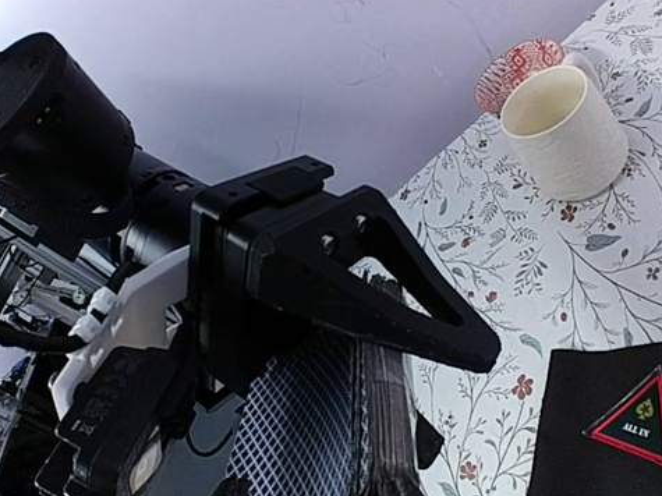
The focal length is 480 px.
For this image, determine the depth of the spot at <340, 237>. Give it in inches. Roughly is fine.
6 in
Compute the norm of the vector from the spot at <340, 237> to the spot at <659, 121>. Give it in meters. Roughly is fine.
0.38 m
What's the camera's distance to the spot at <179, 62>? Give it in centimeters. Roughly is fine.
57 cm
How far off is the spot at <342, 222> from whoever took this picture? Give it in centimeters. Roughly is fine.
16 cm
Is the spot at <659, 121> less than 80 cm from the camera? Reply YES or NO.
YES
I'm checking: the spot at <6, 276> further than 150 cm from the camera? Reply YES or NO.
NO
